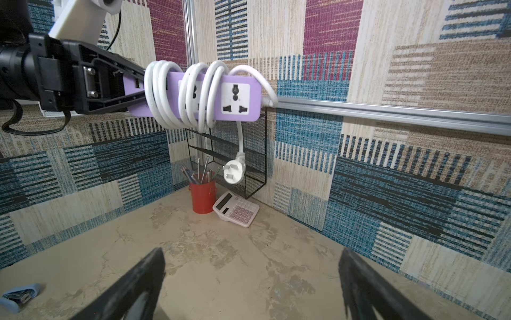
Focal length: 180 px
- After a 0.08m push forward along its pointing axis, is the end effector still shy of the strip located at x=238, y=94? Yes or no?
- yes
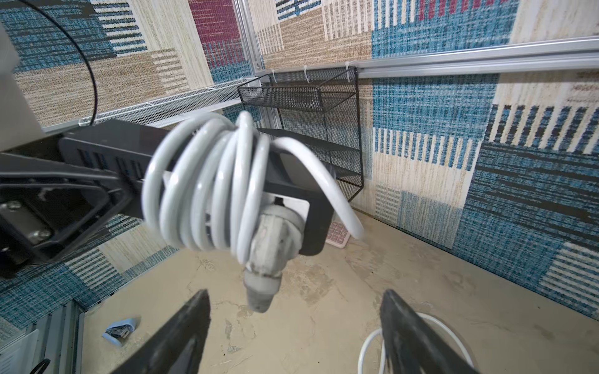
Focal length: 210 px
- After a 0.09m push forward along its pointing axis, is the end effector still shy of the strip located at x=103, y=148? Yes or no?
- no
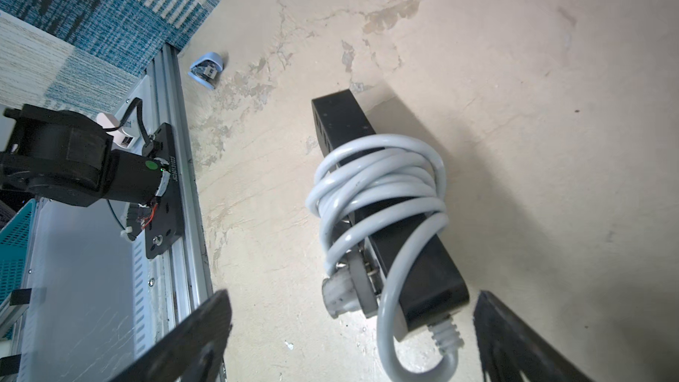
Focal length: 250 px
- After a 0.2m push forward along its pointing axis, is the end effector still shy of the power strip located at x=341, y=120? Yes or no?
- no
